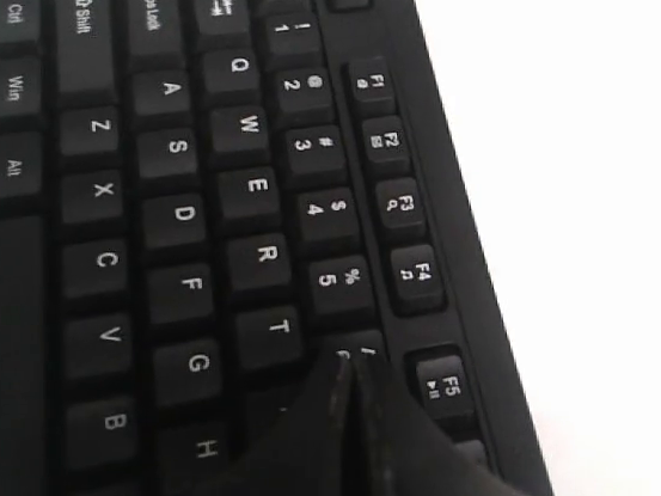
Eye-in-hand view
The three-part move needed to put the fingertips on the keyboard near (214,190) is 3.4 centimetres left, 3.8 centimetres up and 4.7 centimetres forward.
